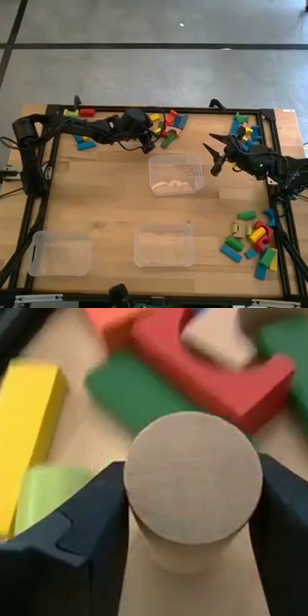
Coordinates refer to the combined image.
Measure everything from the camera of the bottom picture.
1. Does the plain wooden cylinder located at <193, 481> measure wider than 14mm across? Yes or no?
yes
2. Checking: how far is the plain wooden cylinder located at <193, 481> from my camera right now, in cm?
Roughly 8.5cm from the viewpoint.
